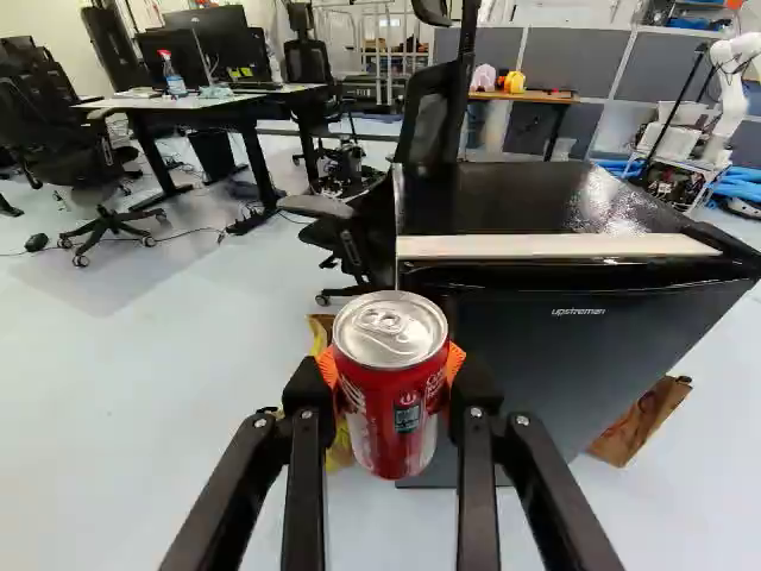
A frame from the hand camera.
Prompt: Can I get the width of the can at x=389, y=333, in millimetres?
Response: 53 mm

Prompt: What length does the can at x=389, y=333 have, in millimetres?
Response: 113 mm

Prompt: What's the depth of the brown paper bag at x=620, y=443 in this frame, in millimetres?
Response: 875 mm

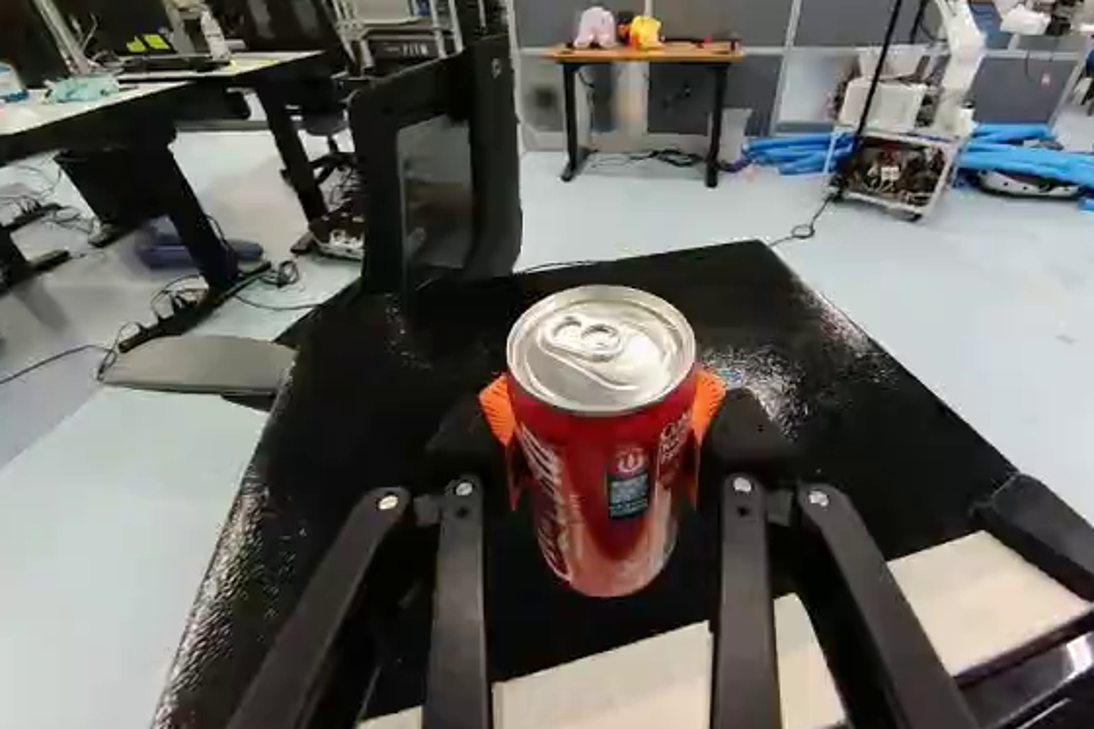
Prompt: What's the depth of the can at x=599, y=355 in this frame, in millimetres?
Response: 136 mm

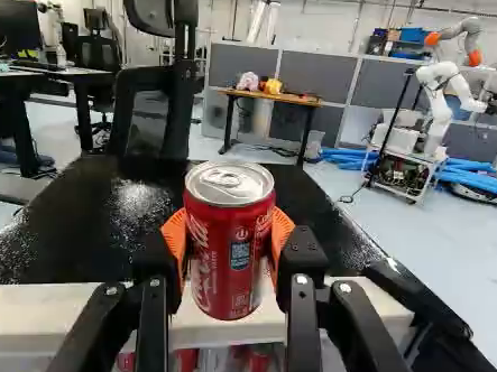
Prompt: What's the depth of the red can at x=229, y=197 in this frame, in millimetres?
Response: 147 mm

